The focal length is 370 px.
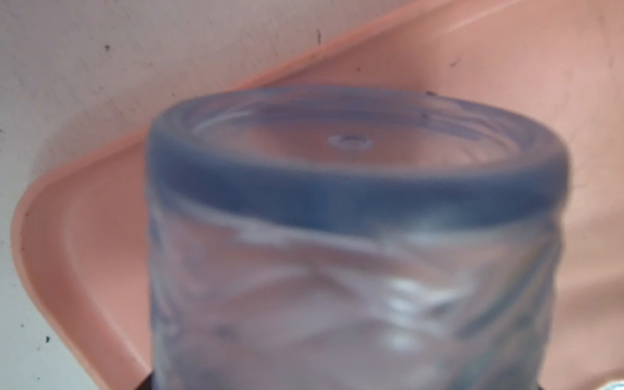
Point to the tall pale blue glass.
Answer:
[350, 295]

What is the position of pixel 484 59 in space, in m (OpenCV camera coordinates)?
(0.042, -0.030, 0.083)

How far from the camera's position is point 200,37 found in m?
0.095

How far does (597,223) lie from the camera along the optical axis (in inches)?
3.76

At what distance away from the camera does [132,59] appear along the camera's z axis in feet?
0.330

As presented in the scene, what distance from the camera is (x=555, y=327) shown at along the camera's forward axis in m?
0.111

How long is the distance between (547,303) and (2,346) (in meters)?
0.202

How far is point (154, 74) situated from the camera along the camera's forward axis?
0.101 metres

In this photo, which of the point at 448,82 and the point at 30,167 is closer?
the point at 448,82

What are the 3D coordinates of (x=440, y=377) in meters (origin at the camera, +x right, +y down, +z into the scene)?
(0.022, 0.029, 0.064)

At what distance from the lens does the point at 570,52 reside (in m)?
0.079

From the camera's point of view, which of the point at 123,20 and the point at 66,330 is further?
the point at 66,330

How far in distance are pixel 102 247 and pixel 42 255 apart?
0.67 inches

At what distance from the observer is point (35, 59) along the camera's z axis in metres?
0.105

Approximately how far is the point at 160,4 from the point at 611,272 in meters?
0.141

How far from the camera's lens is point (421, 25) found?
0.269 ft

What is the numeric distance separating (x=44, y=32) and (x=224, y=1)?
5.2 centimetres

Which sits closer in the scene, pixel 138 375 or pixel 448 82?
pixel 448 82
